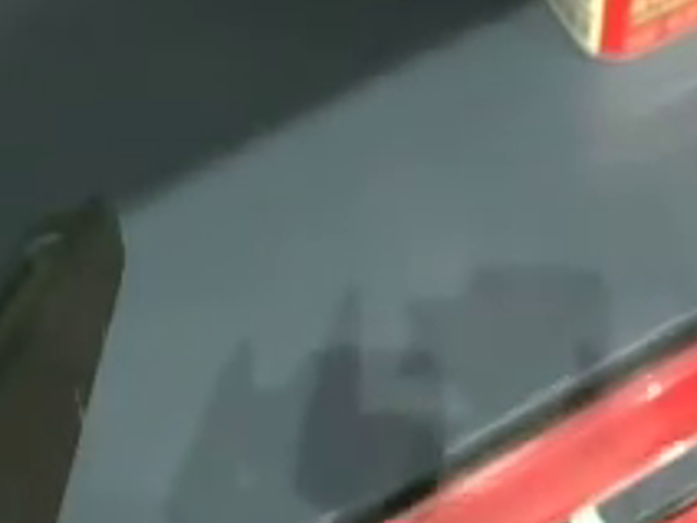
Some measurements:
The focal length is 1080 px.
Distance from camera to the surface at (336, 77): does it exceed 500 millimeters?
no
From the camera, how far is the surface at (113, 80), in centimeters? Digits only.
42.6
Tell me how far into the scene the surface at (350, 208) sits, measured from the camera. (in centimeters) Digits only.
37.8
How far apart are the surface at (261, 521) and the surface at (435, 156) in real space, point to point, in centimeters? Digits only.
13.7
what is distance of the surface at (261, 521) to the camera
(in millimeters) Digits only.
337
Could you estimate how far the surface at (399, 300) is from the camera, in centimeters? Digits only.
36.0
